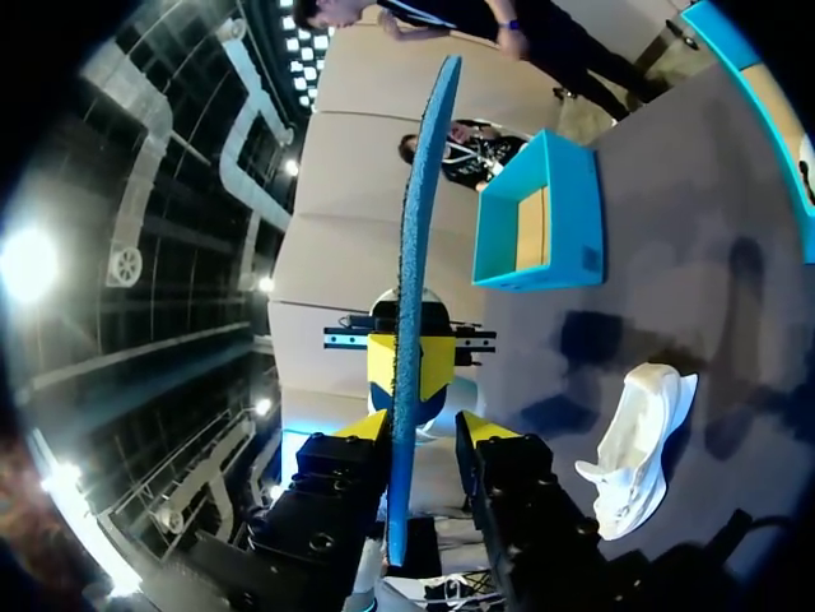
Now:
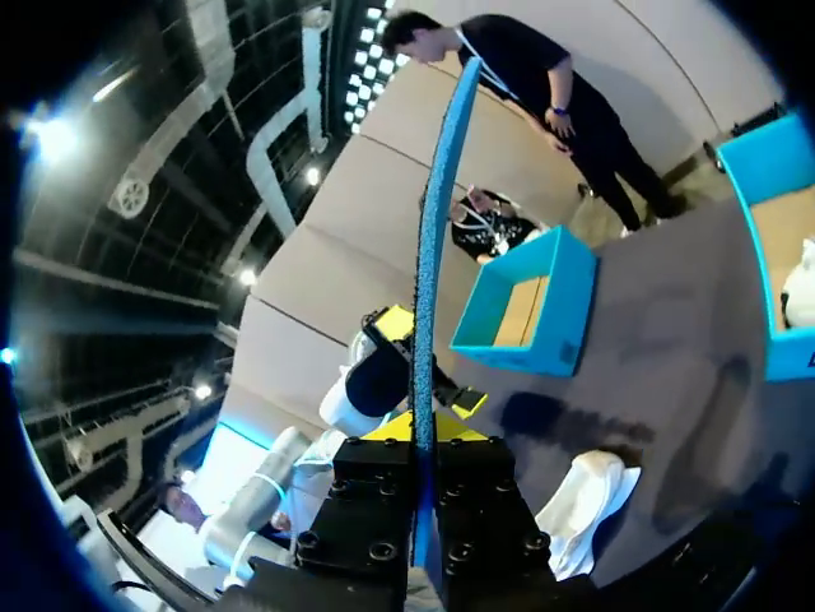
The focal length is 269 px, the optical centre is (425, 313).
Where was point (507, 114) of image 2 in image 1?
[459, 43]
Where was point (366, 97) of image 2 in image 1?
[313, 77]
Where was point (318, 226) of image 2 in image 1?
[312, 211]
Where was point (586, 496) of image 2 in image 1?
[646, 415]
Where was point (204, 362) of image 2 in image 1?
[254, 379]
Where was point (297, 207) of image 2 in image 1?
[287, 201]
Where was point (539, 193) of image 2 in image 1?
[516, 107]
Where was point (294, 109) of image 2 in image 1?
[248, 115]
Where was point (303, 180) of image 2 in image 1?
[284, 174]
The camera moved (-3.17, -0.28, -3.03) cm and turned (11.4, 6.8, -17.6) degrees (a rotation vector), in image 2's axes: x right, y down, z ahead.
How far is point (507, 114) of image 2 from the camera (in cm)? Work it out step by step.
Same point in image 1: (459, 43)
Lens distortion: too large to triangulate
Depth by eye ≈ 162.5 cm
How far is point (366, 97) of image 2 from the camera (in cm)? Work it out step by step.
Same point in image 1: (313, 77)
Lens distortion: too large to triangulate
Depth by eye ≈ 408.2 cm
